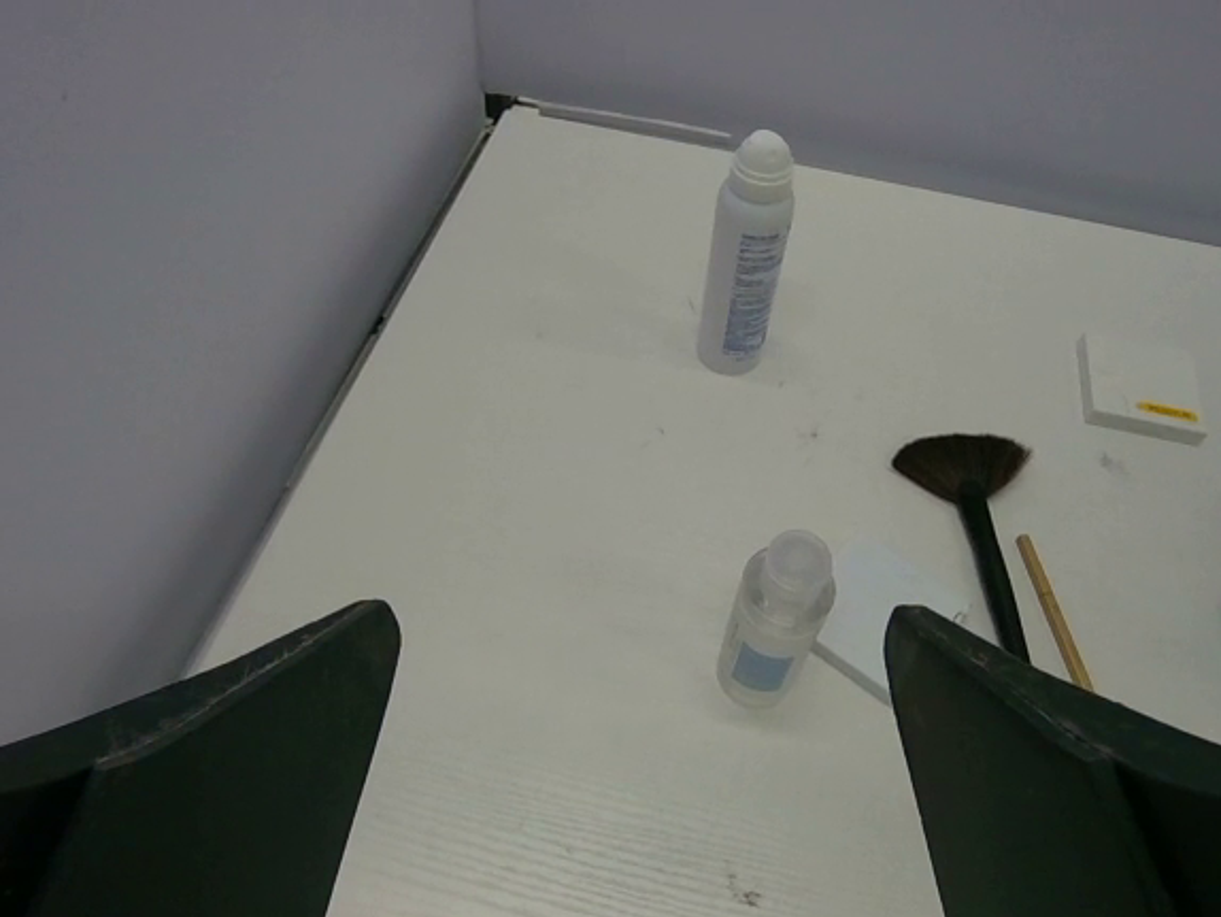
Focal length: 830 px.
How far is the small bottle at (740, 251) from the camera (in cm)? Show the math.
True size ≈ 4.1 cm
Edges: (711, 247), (782, 257)
Size in pixels = √((782 − 711)² + (257 − 247)²) = 72 px
Depth = focal length × true size ÷ size in pixels = 830 × 4.1 ÷ 72 = 47.3 cm
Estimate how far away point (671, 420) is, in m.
0.515
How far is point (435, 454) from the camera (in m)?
0.489
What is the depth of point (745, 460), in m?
0.503
